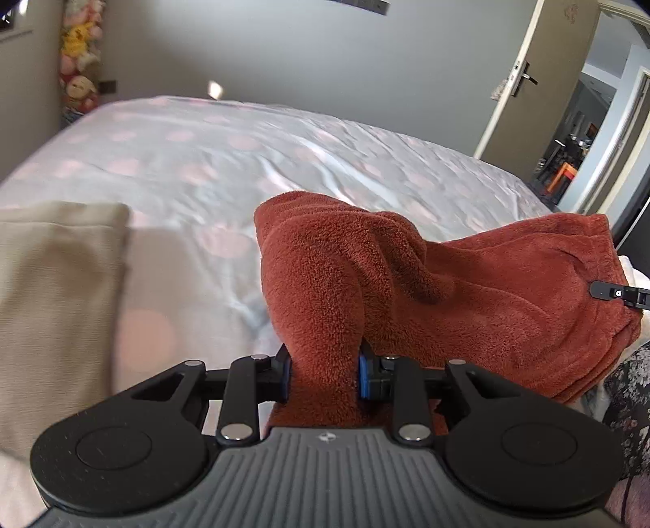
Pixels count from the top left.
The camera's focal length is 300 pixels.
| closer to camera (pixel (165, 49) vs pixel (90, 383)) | pixel (90, 383) |
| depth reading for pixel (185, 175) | 18.9 inches |
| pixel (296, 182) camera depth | 21.4 inches |
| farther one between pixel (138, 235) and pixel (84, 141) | pixel (84, 141) |
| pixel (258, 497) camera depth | 1.6 inches |
